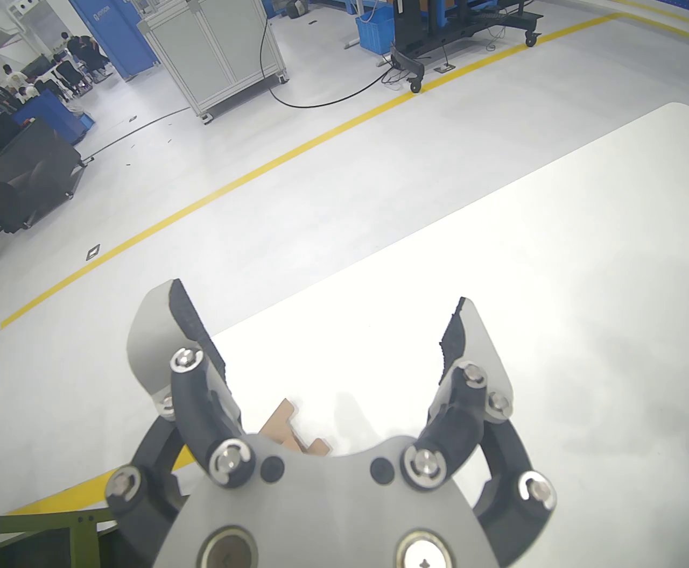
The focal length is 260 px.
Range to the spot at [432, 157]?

In camera coordinates, the spot at [432, 157] has a depth of 53.6 in.

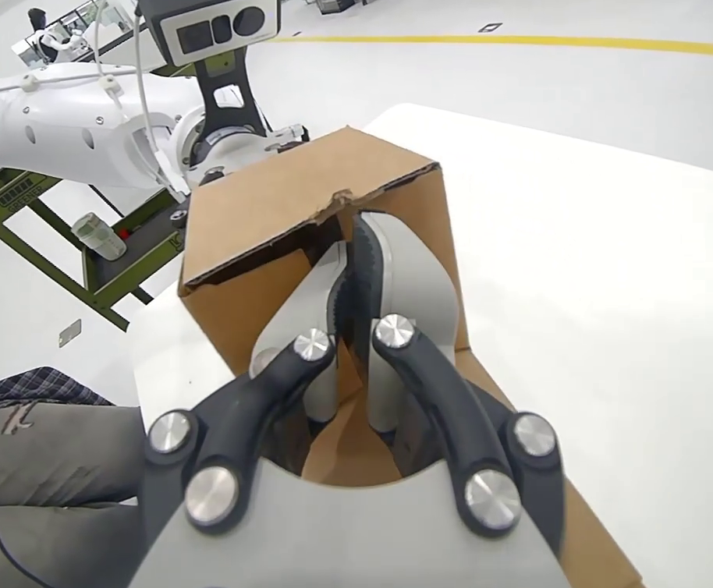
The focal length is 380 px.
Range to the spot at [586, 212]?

In camera coordinates, the spot at [586, 212] has a depth of 14.2 in.

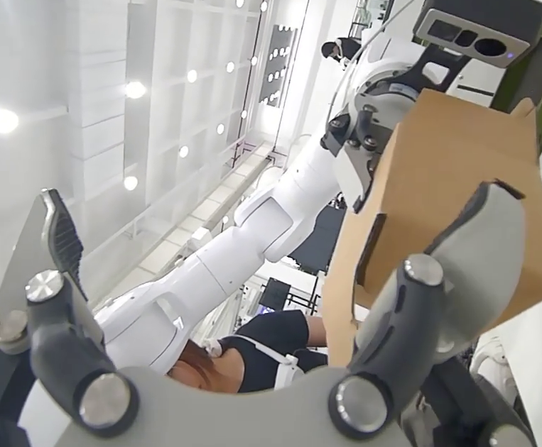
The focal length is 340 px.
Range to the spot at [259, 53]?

In camera coordinates, the spot at [259, 53] has a depth of 275.1 in.

